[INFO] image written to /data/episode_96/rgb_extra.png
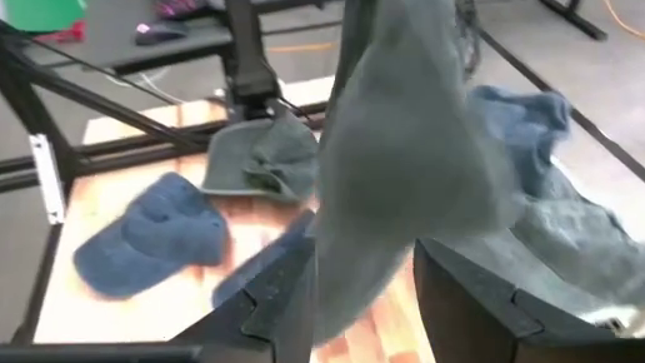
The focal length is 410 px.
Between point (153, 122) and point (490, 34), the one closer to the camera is point (153, 122).
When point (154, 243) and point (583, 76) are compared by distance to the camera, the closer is point (154, 243).
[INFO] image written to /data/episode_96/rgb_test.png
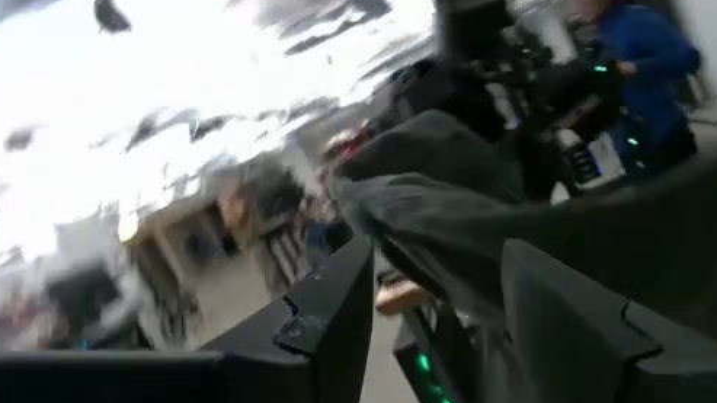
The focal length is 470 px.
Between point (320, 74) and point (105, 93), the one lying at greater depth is point (320, 74).
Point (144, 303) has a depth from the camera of 168.9 inches.
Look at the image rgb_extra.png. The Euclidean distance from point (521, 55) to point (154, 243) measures 107.9 inches.
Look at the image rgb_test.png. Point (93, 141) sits 164.9 inches from the camera.
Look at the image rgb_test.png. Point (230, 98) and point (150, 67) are 29.2 inches apart.
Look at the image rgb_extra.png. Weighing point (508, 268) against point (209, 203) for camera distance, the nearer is point (508, 268).
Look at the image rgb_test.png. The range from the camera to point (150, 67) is 172.5 inches.
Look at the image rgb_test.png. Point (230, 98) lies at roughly 186.9 inches from the camera.
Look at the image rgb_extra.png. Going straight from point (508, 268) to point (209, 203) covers 19.5 inches.
